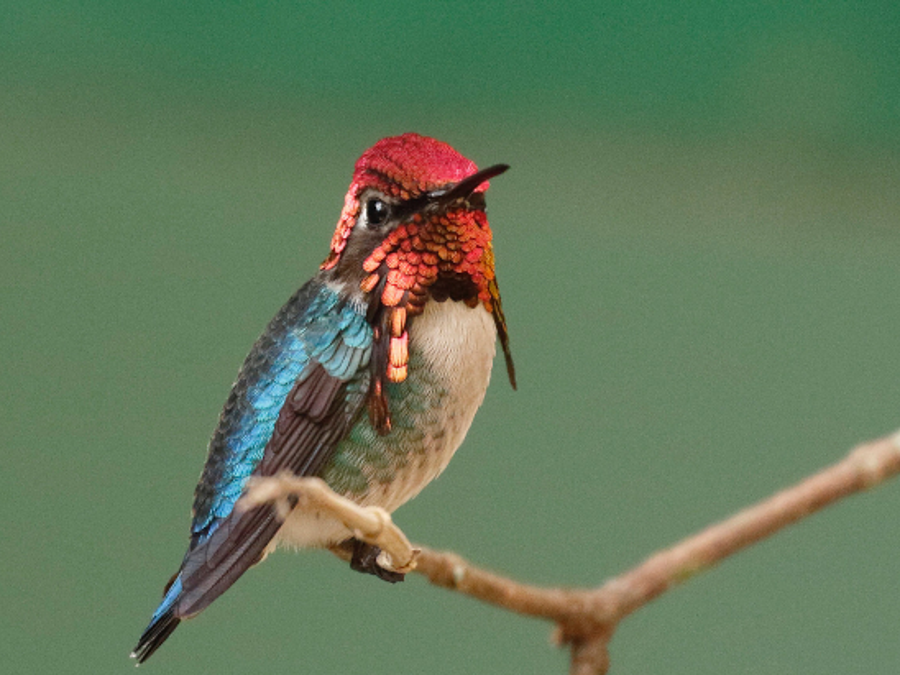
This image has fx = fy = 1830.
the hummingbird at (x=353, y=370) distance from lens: 0.14 m.
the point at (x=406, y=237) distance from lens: 0.14 m.
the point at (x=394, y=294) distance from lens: 0.14 m.
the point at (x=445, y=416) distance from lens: 0.15 m.
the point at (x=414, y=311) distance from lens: 0.14 m.
